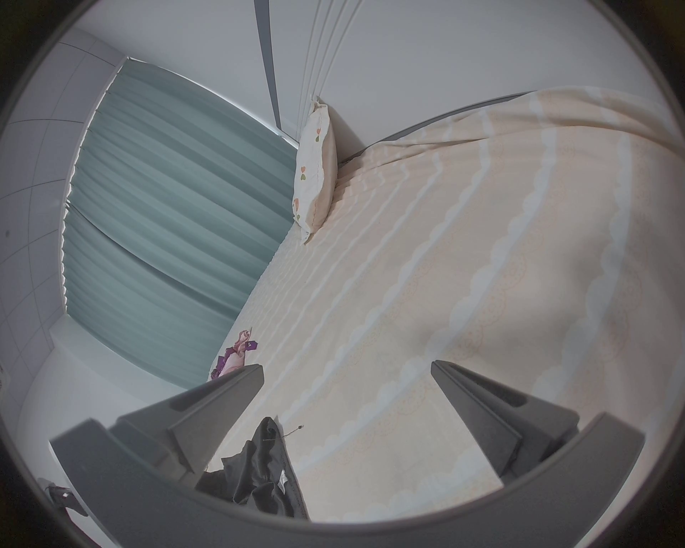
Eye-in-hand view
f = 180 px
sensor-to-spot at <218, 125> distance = 101 centimetres
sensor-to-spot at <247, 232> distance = 143 centimetres
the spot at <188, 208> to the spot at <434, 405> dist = 183 centimetres
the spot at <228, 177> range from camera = 121 centimetres
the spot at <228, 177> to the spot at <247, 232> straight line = 48 centimetres
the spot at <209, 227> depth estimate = 131 centimetres
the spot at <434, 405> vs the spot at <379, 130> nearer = the spot at <434, 405>
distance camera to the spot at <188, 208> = 119 centimetres
